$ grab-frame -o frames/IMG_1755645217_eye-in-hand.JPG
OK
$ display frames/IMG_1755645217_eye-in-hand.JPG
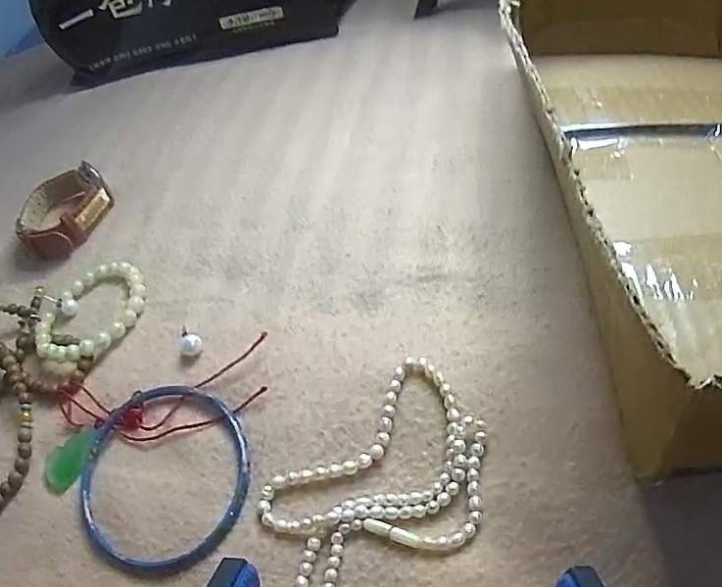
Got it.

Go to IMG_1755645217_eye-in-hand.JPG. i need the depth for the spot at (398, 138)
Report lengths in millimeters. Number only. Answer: 297
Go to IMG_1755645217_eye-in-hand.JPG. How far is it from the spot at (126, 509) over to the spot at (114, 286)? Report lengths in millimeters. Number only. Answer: 118
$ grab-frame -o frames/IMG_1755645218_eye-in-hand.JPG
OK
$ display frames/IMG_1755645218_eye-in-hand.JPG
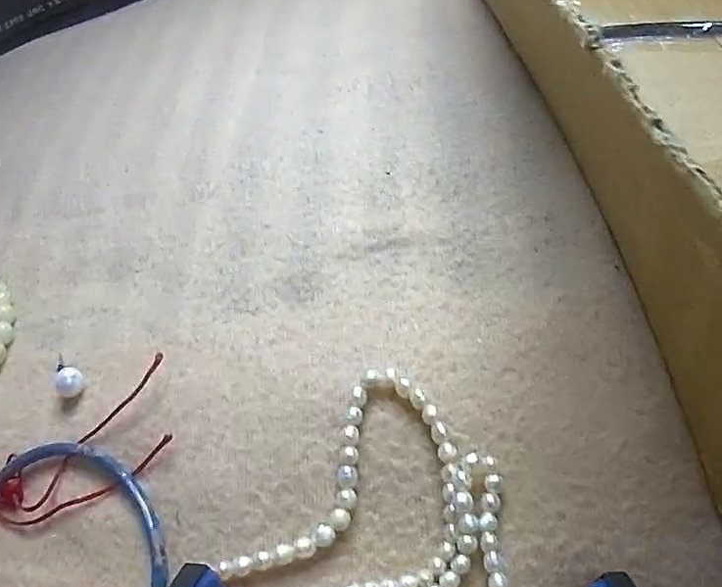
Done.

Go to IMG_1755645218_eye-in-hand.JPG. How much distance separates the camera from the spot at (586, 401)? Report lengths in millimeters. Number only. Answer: 129
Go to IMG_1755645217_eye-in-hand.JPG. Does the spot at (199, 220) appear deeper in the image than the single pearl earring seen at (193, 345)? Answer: yes
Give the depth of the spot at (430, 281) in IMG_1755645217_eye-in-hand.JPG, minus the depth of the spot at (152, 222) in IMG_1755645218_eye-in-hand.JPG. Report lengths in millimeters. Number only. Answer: 40
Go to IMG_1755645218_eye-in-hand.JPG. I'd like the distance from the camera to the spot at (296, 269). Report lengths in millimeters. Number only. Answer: 167
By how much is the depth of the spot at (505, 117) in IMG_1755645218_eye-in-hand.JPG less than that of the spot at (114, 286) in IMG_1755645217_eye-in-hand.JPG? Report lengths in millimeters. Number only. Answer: 94
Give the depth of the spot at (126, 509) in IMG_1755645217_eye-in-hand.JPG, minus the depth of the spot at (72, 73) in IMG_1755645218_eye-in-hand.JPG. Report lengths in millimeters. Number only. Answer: -77
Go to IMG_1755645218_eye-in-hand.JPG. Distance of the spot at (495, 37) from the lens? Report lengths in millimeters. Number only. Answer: 212
